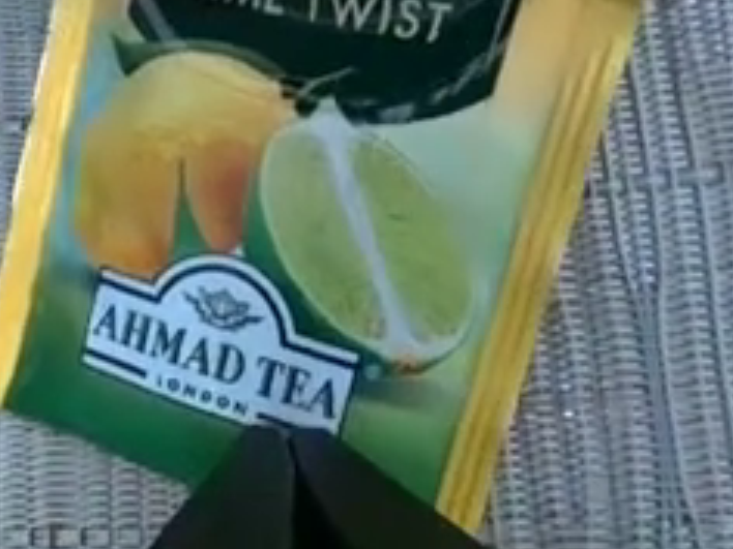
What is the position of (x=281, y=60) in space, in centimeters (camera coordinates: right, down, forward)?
(-1.0, -2.3, 10.9)

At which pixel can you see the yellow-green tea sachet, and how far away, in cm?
(318, 169), 10.8 cm

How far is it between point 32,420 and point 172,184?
34 millimetres

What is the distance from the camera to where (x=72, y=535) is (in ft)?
0.39

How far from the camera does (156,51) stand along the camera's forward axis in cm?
11.3

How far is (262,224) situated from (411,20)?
0.03m

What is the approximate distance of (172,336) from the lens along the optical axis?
4.32 inches

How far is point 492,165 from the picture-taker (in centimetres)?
10.7

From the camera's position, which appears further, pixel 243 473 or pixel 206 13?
pixel 206 13

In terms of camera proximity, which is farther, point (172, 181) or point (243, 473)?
point (172, 181)

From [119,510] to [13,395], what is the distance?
0.02 m

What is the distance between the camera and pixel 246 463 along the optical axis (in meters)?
0.09

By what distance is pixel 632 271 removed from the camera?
109mm

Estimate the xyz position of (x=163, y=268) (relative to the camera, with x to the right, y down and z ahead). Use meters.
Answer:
(-0.023, -0.001, 0.111)

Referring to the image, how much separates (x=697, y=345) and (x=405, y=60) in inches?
1.62

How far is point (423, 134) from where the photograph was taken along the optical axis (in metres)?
0.11

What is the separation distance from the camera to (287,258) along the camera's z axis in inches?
4.25
